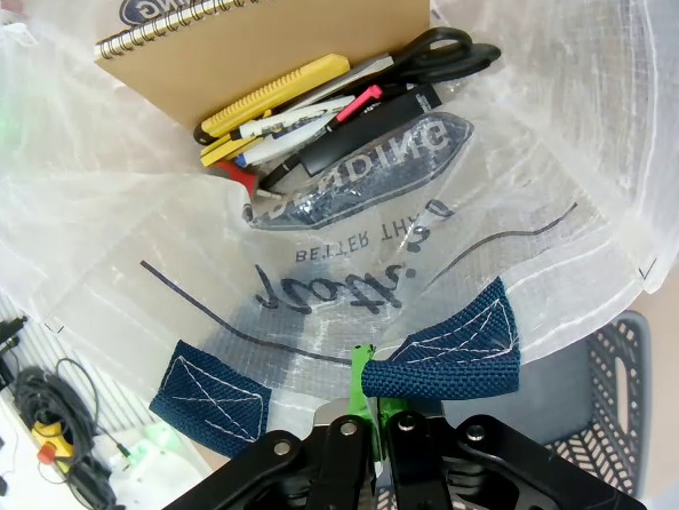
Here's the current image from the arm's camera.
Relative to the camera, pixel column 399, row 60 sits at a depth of 28 centimetres.
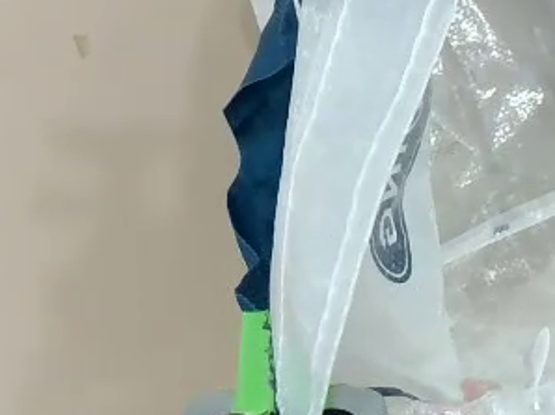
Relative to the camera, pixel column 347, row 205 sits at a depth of 11 centimetres.
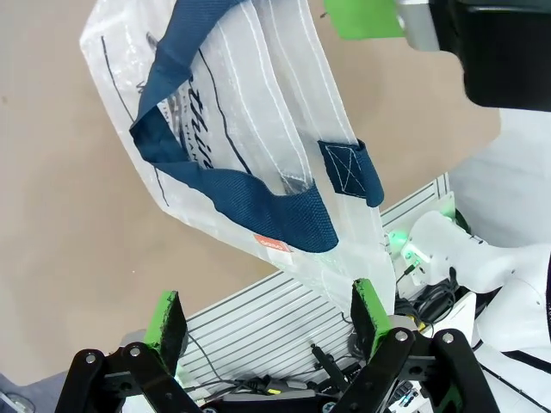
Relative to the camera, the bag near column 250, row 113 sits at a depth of 14 centimetres.
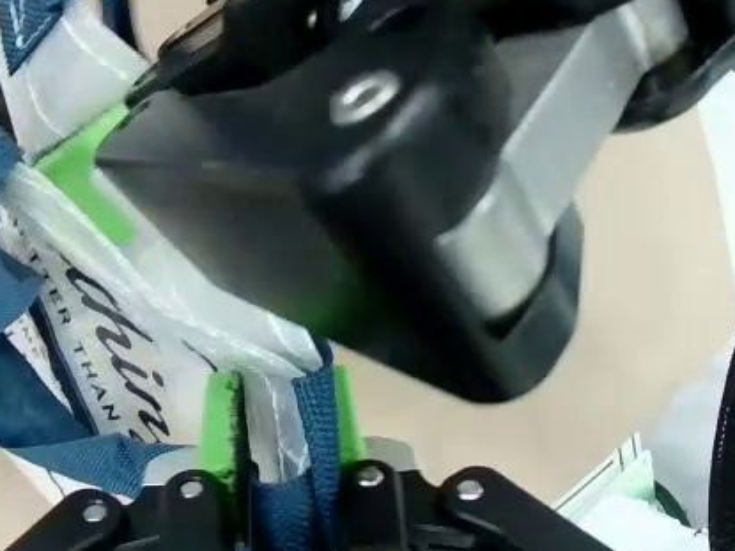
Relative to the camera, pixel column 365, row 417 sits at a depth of 43 centimetres.
